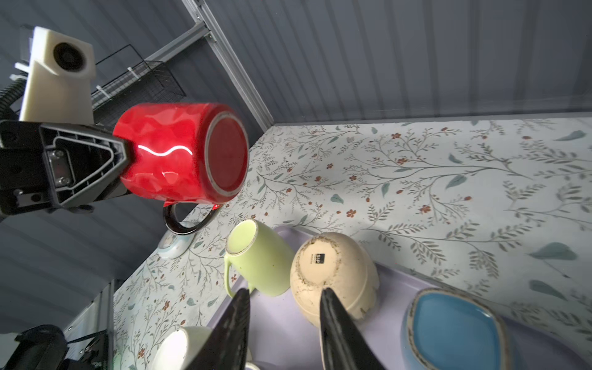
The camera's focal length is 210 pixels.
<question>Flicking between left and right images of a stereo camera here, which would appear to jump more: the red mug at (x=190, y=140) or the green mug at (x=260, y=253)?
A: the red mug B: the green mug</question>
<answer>A: the red mug</answer>
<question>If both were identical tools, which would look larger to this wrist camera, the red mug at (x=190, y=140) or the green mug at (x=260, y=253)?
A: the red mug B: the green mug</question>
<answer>A: the red mug</answer>
